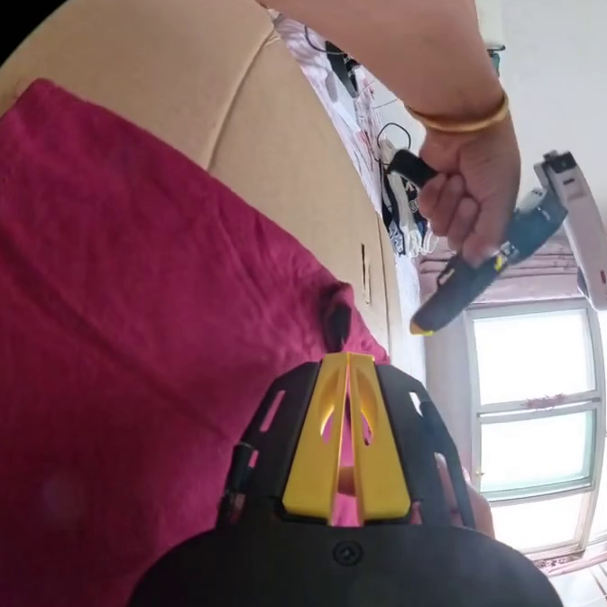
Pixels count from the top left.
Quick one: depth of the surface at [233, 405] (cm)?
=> 17.6 cm
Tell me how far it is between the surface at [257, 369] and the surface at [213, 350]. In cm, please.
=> 4.8 cm
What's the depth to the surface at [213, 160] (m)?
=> 0.208 m
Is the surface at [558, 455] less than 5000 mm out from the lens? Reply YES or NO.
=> YES
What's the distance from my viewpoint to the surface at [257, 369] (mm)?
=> 207 mm
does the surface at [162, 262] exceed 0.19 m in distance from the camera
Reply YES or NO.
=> NO
